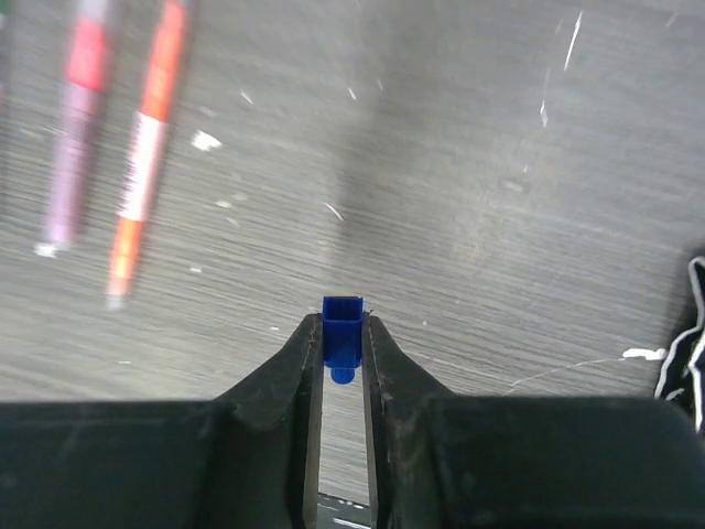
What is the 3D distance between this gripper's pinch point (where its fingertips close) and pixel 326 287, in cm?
6.4

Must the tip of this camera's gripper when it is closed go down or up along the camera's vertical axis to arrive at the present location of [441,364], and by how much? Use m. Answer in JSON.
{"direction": "down", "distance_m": 0.031}

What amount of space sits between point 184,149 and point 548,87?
0.507ft

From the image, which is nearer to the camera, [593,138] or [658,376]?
[593,138]

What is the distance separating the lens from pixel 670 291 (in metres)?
0.195

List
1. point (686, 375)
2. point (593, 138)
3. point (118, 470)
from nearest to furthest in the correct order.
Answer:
1. point (118, 470)
2. point (593, 138)
3. point (686, 375)

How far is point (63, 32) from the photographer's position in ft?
0.586

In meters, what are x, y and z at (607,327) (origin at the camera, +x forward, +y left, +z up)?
(0.205, -0.125, -0.028)

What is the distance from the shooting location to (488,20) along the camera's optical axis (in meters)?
0.162

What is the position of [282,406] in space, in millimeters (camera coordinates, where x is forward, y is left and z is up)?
(72, 11, -23)

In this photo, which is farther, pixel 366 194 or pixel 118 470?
pixel 366 194

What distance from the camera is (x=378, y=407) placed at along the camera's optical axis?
74 millimetres

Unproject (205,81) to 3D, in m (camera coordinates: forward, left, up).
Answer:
(0.181, 0.059, 0.079)

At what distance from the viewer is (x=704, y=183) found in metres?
0.176

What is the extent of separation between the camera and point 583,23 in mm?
159

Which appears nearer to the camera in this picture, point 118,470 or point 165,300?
point 118,470

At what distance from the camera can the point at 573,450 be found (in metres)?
0.031

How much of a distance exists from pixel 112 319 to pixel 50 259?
0.142 feet

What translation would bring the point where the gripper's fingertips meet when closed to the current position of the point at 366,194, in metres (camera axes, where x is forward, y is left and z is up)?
(0.043, -0.011, 0.051)

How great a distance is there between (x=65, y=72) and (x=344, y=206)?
0.438ft

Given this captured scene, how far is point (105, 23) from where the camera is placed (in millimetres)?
171

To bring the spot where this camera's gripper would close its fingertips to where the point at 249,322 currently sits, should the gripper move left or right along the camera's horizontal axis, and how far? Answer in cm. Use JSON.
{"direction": "left", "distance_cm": 4.8}

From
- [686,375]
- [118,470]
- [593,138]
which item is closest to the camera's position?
[118,470]

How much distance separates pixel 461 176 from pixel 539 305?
74 millimetres

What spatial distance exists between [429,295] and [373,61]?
4.19 inches

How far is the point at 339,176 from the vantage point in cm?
19.1

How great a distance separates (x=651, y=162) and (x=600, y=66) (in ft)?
0.148
